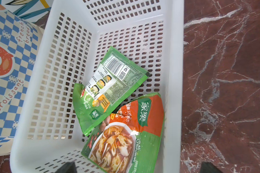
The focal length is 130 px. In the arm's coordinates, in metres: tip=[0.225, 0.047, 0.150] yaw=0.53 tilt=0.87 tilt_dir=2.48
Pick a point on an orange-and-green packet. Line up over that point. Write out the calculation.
Orange-and-green packet: at (129, 141)
Going straight down, the gripper lands at: (171, 154)
Gap right in the picture: about -0.052 m
Gap up in the picture: about 0.018 m
Picture right, in the arm's axes = (cos(yaw), sin(yaw)) = (cos(0.53), sin(0.53)) = (0.863, 0.506)
Picture up, in the arm's axes = (-sin(yaw), cos(yaw)) = (-0.506, 0.863)
Move = gap right * picture right + gap up * picture up = -0.052 * (0.863, 0.506) + 0.018 * (-0.506, 0.863) = (-0.054, -0.011) m
Goal = tip + move = (0.225, 0.047) + (-0.054, -0.011) = (0.171, 0.036) m
Distance to move = sqrt((-0.054)^2 + (-0.011)^2) = 0.055 m
Lined up before moving (within 0.02 m)? 0.055 >= 0.02, so no
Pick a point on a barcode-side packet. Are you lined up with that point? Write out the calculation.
Barcode-side packet: at (115, 82)
Going straight down, the gripper lands at: (171, 154)
Gap right in the picture: about -0.104 m
Gap up in the picture: about 0.127 m
Picture right, in the arm's axes = (cos(yaw), sin(yaw)) = (cos(0.53), sin(0.53)) = (0.863, 0.506)
Picture up, in the arm's axes = (-sin(yaw), cos(yaw)) = (-0.506, 0.863)
Move = gap right * picture right + gap up * picture up = -0.104 * (0.863, 0.506) + 0.127 * (-0.506, 0.863) = (-0.154, 0.057) m
Goal = tip + move = (0.225, 0.047) + (-0.154, 0.057) = (0.071, 0.104) m
Distance to move = sqrt((-0.154)^2 + 0.057^2) = 0.164 m
Lined up (within 0.02 m)? 0.164 >= 0.02, so no
